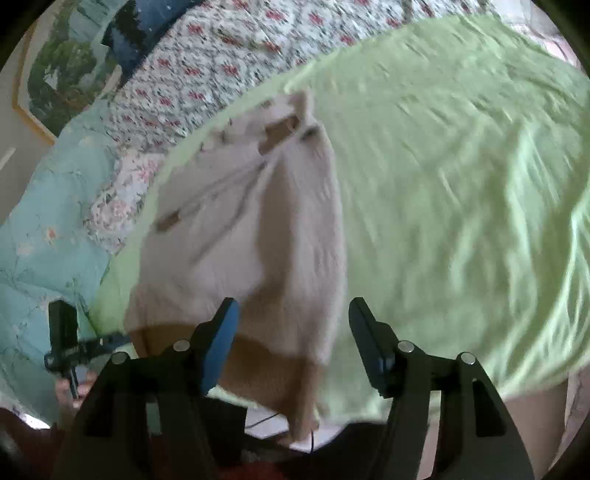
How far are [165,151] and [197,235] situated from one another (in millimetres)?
612

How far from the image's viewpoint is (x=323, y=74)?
0.396 meters

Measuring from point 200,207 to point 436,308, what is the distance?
1.306 feet

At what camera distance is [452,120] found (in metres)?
0.167

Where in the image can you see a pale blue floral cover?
(44,240)

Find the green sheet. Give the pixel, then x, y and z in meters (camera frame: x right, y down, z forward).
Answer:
(461, 185), at (0.130, -0.045, 0.135)

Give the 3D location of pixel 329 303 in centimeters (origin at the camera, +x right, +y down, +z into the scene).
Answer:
(2.6, 4.2, 15.4)

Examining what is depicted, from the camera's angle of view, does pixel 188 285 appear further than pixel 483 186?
Yes

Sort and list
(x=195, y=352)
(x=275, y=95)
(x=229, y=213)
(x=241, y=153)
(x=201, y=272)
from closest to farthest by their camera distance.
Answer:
(x=195, y=352)
(x=201, y=272)
(x=229, y=213)
(x=241, y=153)
(x=275, y=95)

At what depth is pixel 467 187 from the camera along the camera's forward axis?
0.427 ft

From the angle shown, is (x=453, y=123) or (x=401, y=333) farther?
(x=453, y=123)

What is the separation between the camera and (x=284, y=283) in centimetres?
17.5

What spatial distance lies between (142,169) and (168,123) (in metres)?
0.194

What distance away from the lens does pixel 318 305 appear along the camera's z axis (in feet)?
0.510

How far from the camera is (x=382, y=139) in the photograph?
0.714 ft

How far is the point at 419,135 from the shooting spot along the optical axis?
0.187 m

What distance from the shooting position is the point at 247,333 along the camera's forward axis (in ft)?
0.664

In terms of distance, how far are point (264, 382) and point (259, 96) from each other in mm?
604

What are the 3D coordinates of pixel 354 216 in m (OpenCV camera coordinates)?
(0.054, -0.023, 0.190)
